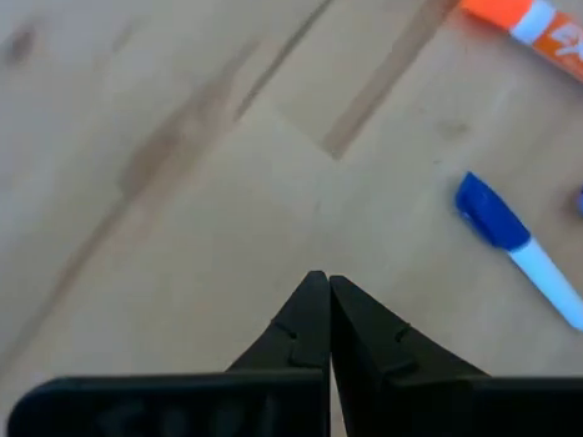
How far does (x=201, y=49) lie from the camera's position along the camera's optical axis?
16.6 centimetres

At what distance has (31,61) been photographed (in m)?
0.159

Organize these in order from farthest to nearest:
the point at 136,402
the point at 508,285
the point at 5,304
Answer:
the point at 508,285, the point at 5,304, the point at 136,402

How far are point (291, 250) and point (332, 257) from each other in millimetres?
18

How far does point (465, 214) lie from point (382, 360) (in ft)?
0.412

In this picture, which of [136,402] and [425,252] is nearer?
[136,402]

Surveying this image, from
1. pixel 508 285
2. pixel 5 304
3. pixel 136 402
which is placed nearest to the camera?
pixel 136 402

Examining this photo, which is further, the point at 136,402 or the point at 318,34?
the point at 318,34

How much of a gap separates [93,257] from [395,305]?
4.91 inches

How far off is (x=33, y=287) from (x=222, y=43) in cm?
12.3

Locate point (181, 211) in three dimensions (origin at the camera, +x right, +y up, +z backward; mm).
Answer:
(-44, 3, -163)

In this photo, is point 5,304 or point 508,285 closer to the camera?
point 5,304

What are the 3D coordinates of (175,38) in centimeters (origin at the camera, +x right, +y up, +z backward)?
(-4.7, 7.3, -16.5)

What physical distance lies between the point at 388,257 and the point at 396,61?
85mm

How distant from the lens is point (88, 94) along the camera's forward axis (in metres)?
0.160

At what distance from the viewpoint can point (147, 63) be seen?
16.3 cm

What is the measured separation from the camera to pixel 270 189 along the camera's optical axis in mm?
167

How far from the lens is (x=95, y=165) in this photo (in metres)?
0.160

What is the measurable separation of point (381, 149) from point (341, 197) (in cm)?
2.7

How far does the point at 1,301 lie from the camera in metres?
0.155

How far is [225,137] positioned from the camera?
0.166 metres

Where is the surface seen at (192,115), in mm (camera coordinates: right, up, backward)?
(-40, 42, -165)

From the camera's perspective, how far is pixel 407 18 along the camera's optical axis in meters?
0.175
